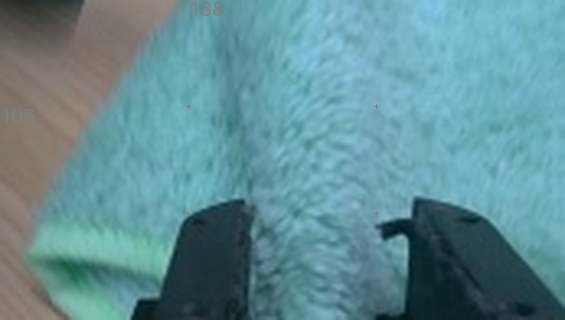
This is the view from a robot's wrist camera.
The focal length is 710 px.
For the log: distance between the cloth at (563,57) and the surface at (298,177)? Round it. About 6 cm.
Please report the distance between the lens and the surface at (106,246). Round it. Around 12 cm.
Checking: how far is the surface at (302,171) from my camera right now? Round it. Roughly 10 cm.
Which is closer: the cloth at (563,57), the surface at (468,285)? The surface at (468,285) sits closer.
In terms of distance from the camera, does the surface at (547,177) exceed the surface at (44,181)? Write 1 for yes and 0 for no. 0
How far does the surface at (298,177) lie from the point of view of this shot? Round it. 10 cm, roughly.
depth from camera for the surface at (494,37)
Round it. 14 cm.
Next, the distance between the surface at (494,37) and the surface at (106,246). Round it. Approximately 8 cm.
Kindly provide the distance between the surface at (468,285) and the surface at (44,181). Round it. About 11 cm.
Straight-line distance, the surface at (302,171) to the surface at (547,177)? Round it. That's roughly 4 cm.
